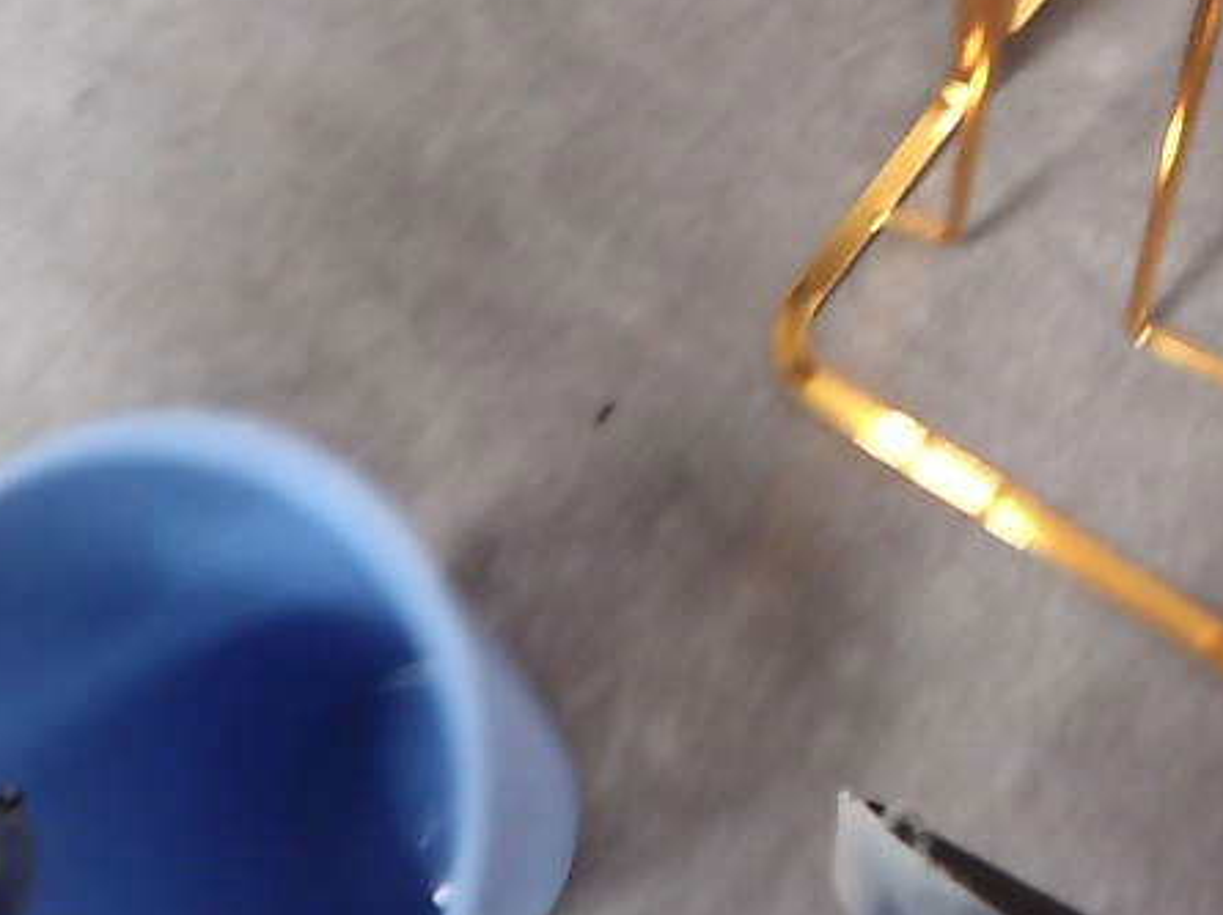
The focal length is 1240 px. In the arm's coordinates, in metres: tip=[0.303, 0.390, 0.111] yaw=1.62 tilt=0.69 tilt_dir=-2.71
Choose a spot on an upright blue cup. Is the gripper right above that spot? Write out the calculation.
Upright blue cup: at (152, 814)
Going straight down, the gripper lands at: (507, 840)
Offset right in the image: about -0.062 m
Offset up in the image: about 0.006 m
Image right, in the arm's axes = (cos(yaw), sin(yaw)) = (cos(1.62), sin(1.62)) = (-0.049, 0.999)
Image up, in the arm's axes = (-sin(yaw), cos(yaw)) = (-0.999, -0.049)
Move = offset right * image right + offset up * image up = -0.062 * (-0.049, 0.999) + 0.006 * (-0.999, -0.049) = (-0.003, -0.062) m
Goal = tip + move = (0.303, 0.390) + (-0.003, -0.062) = (0.300, 0.328) m
Length of the move = sqrt((-0.003)^2 + (-0.062)^2) = 0.062 m
Lined up (within 0.02 m)? 0.062 >= 0.02, so no
